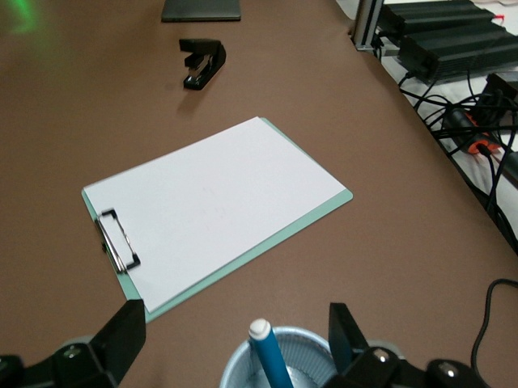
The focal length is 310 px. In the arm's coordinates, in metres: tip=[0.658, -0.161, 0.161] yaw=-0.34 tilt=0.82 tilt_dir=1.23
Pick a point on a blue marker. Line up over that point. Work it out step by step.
Blue marker: at (263, 339)
Spot straight below the gripper: (245, 344)
Offset right in the picture ≈ 0.012 m
Offset up in the picture ≈ -0.001 m
Picture right, in the arm's axes = (cos(yaw), sin(yaw)) = (cos(-0.34), sin(-0.34)) = (0.943, -0.333)
Picture up, in the arm's axes = (-sin(yaw), cos(yaw)) = (0.333, 0.943)
Move = offset right * picture right + offset up * picture up = 0.012 * (0.943, -0.333) + (-0.001) * (0.333, 0.943) = (0.011, -0.005) m
Goal = tip + move = (0.658, -0.161) + (0.011, -0.005) = (0.669, -0.166) m
Length of the move = sqrt(0.011^2 + (-0.005)^2) = 0.012 m
Lined up already (within 0.02 m)? 0.012 < 0.02, so yes
